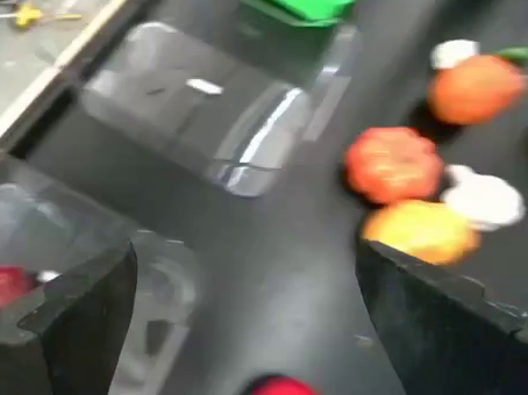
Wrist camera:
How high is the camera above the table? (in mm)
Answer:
371
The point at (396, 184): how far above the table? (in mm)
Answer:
50
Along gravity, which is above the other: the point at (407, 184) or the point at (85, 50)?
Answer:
point at (407, 184)
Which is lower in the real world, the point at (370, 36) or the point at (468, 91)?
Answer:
point at (370, 36)
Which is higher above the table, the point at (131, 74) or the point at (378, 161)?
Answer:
point at (378, 161)
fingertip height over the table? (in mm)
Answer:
262
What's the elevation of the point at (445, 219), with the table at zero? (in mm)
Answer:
55
